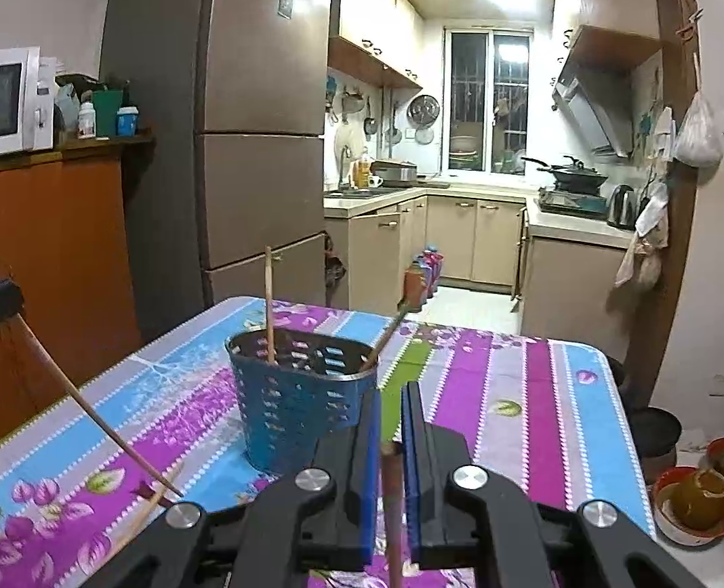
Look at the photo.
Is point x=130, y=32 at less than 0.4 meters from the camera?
no
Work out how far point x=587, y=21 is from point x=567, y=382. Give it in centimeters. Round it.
Close to 153 centimeters.
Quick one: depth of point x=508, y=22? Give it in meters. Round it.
2.88 meters, roughly.
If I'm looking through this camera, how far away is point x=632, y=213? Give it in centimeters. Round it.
That's 162 centimeters.
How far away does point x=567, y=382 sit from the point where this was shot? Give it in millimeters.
I'd say 568 millimeters.
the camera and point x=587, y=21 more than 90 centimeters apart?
yes
